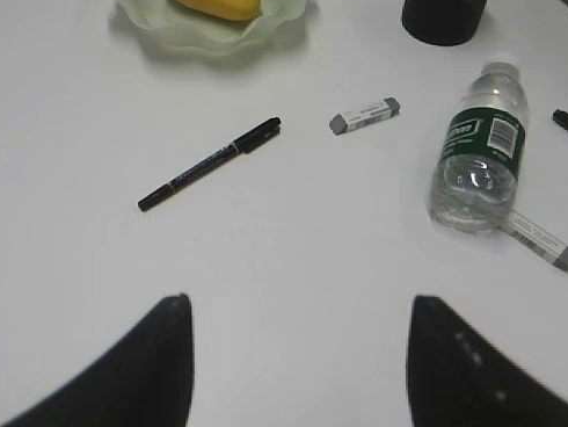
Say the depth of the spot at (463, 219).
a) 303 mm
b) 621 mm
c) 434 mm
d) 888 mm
c)
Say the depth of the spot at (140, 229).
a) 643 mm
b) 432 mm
b)
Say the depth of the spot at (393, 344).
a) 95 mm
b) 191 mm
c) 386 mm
c)
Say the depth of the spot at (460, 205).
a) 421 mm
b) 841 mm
a)
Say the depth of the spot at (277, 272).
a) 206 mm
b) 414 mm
b)
